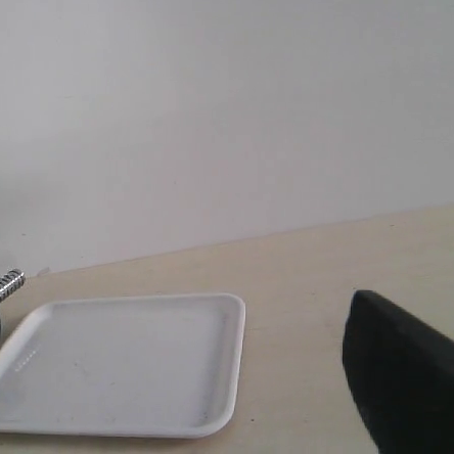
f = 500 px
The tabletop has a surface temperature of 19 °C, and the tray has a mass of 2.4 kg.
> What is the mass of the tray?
The mass of the tray is 2.4 kg.
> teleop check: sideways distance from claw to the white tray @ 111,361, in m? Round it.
left by 0.04
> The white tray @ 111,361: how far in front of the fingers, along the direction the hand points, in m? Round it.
0.31
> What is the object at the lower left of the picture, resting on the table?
A white tray.
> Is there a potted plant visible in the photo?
No, there is not.
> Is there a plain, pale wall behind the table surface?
Yes, there is.
